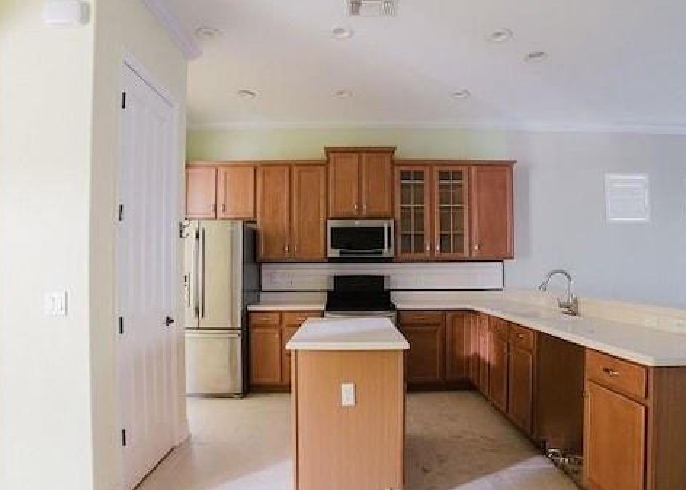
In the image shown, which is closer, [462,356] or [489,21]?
[489,21]

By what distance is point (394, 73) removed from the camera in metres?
3.65

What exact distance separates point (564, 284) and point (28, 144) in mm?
4761

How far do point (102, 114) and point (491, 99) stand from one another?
10.8 ft

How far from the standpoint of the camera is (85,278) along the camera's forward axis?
2202 mm

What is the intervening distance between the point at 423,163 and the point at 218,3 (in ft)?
8.23

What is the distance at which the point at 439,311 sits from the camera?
14.3ft

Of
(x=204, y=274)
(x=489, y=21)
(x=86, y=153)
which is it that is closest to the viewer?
(x=86, y=153)

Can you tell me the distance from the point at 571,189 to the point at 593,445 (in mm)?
3444

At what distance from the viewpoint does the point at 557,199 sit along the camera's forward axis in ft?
15.9

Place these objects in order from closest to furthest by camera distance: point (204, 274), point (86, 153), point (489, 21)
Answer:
point (86, 153) < point (489, 21) < point (204, 274)

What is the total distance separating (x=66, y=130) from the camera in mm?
2224

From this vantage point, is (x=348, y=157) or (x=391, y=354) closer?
(x=391, y=354)

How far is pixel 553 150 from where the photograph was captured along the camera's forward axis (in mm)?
4870

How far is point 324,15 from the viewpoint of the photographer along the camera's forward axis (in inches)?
111

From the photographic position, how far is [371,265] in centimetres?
492

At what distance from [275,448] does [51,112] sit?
2.35 metres

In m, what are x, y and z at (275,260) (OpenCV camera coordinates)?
(-0.69, 0.17, 4.82)

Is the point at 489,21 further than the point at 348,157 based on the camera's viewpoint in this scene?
No

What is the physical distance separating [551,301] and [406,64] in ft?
7.50

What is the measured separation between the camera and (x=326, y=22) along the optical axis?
2.90m

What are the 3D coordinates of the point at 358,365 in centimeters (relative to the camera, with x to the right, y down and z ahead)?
(9, 61, 228)

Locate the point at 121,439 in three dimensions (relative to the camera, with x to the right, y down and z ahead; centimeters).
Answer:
(-113, 101, 244)
